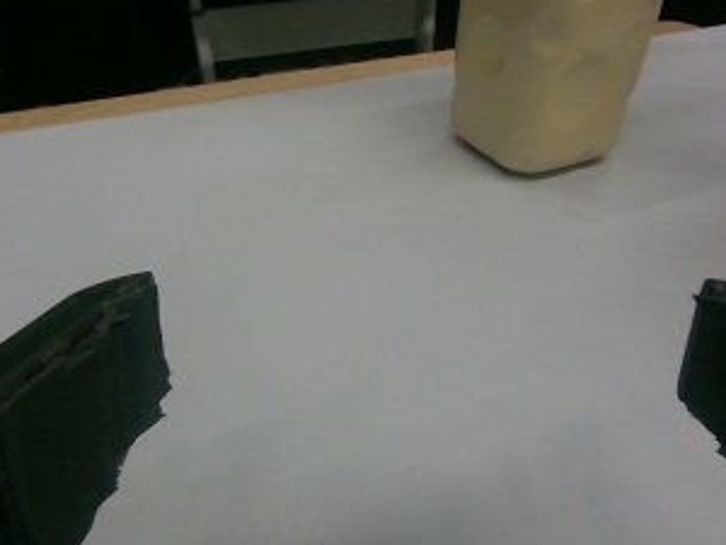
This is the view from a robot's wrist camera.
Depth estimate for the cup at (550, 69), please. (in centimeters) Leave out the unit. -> 25
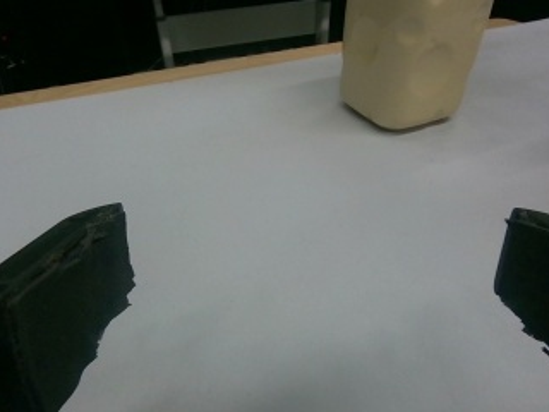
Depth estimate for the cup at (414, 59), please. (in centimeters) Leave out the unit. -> 25
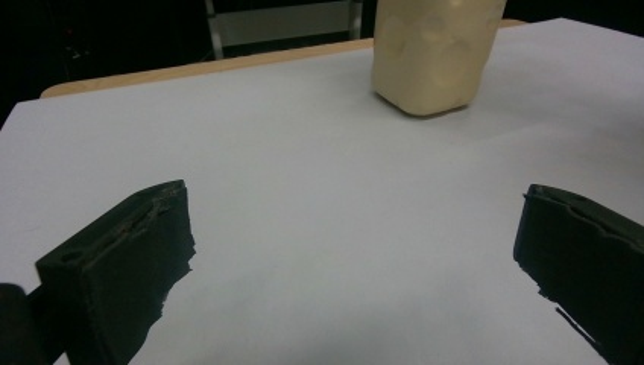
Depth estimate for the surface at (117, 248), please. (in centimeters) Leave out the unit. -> 6
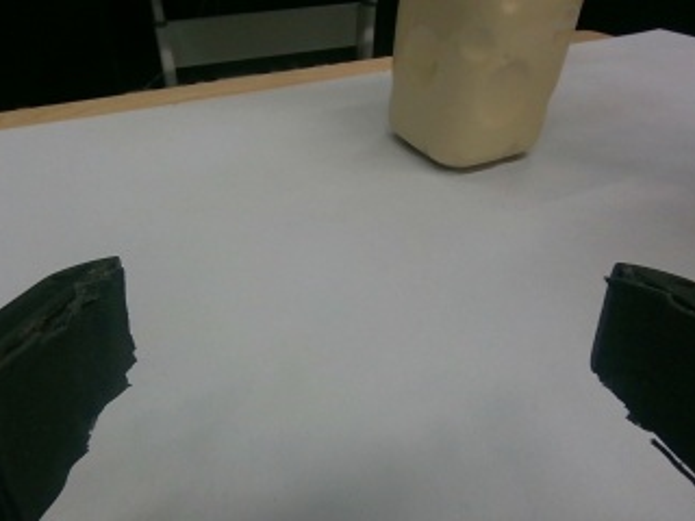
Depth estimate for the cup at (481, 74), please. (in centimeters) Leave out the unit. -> 26
